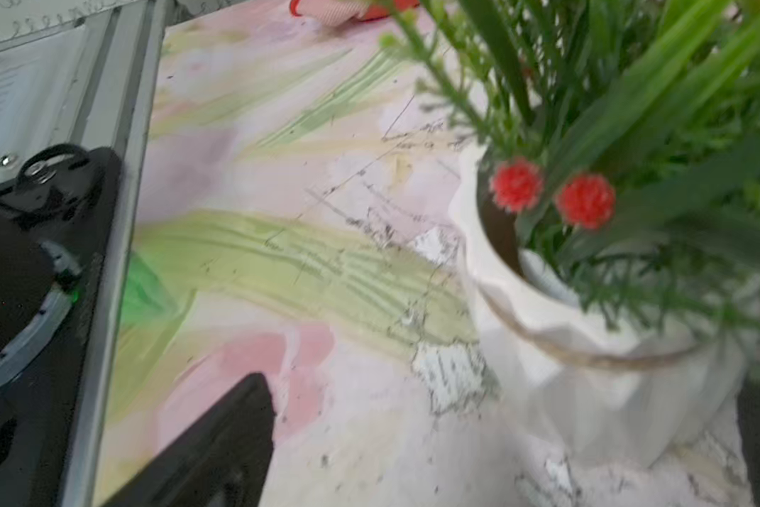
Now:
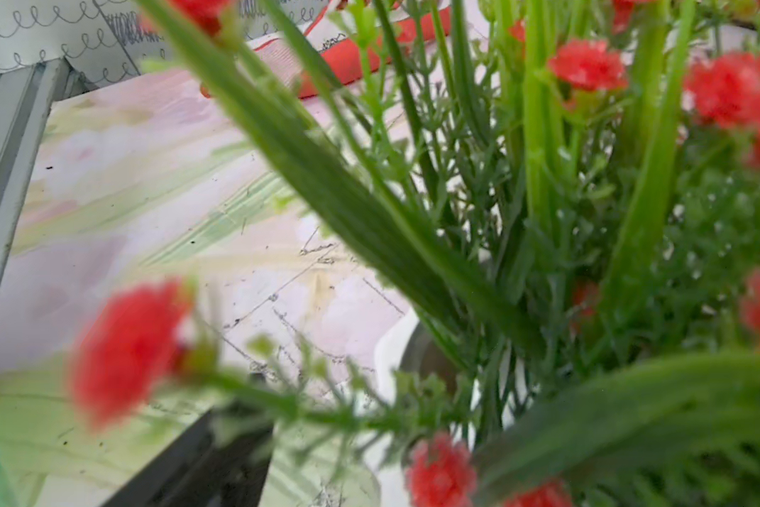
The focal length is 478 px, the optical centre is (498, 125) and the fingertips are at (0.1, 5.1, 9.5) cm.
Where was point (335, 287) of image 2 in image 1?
[412, 165]
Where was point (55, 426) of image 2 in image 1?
[198, 258]
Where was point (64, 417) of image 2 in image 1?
[204, 252]
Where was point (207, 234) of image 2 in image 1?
[303, 125]
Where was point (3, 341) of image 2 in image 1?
[151, 201]
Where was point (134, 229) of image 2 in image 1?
[243, 122]
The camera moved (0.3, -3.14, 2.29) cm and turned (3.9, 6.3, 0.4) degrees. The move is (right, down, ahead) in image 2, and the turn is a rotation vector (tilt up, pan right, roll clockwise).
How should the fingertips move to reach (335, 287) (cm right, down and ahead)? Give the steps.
Same point in image 1: (412, 165)
Lens distortion: small, but non-square pixels can throw off triangulation
Estimated depth ≈ 21.3 cm
Right of the camera ≈ -7.3 cm
Down from the camera ≈ 6.7 cm
From the fingertips = (right, down, depth) - fingertips = (-7.3, 6.7, 21.3) - (0.1, 5.1, 9.5) = (-7.4, 1.6, 11.8) cm
Would the fingertips close on that exact spot? no
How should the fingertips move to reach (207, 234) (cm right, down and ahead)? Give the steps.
Same point in image 1: (303, 125)
Lens distortion: small, but non-square pixels can throw off triangulation
Estimated depth ≈ 23.9 cm
Right of the camera ≈ -14.6 cm
Down from the camera ≈ 5.1 cm
From the fingertips = (right, down, depth) - fingertips = (-14.6, 5.1, 23.9) - (0.1, 5.1, 9.5) = (-14.7, 0.0, 14.4) cm
Would the fingertips close on that exact spot? no
